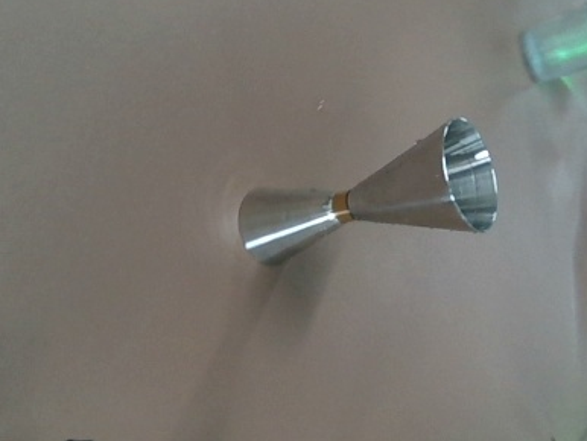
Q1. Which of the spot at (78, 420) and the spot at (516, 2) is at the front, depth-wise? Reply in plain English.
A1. It looks like the spot at (78, 420) is nearer.

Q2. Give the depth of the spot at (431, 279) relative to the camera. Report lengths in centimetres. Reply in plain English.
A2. Roughly 42.9 centimeters.

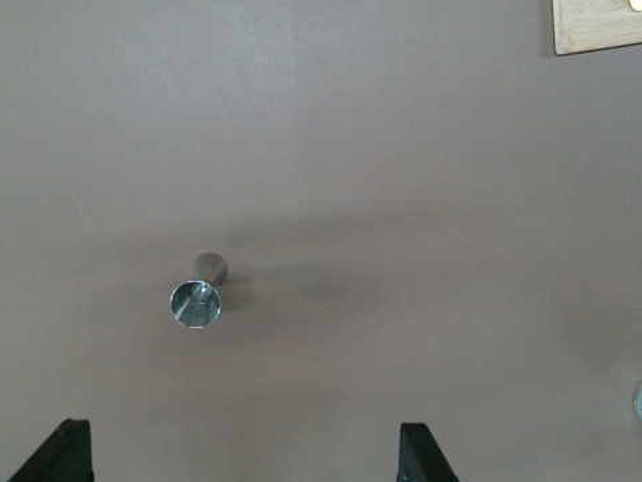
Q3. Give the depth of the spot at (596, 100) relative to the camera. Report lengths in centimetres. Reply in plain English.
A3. Roughly 60.0 centimeters.

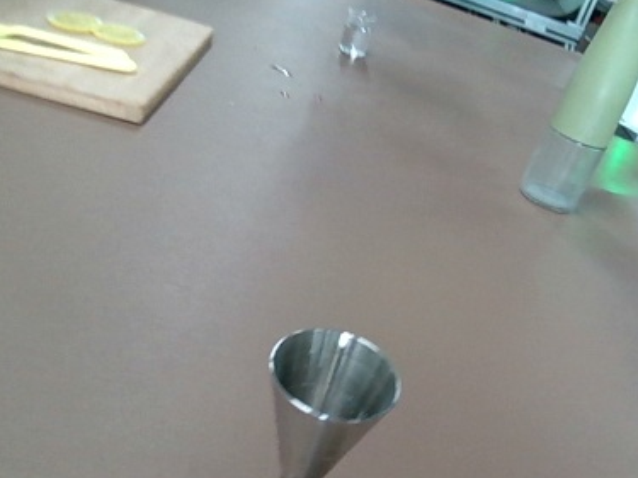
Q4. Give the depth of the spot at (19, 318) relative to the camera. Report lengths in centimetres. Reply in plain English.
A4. Roughly 38.0 centimeters.

